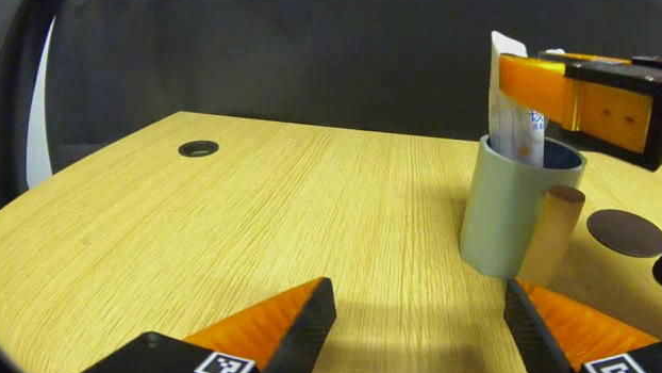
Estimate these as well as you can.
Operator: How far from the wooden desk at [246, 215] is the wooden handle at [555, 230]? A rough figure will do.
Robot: 265 millimeters.
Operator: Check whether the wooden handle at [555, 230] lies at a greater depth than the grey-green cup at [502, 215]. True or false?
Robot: False.
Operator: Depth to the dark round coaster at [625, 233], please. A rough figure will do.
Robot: 255 millimeters.
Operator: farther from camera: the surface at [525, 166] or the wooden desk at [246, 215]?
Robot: The wooden desk at [246, 215].
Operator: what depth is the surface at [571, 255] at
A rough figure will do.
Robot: 245 millimeters.
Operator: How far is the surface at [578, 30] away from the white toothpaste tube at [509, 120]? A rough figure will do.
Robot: 346 millimeters.
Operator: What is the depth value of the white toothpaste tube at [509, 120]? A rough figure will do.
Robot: 186 millimeters.
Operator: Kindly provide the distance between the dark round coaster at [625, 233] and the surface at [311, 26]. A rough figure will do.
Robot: 514 millimeters.
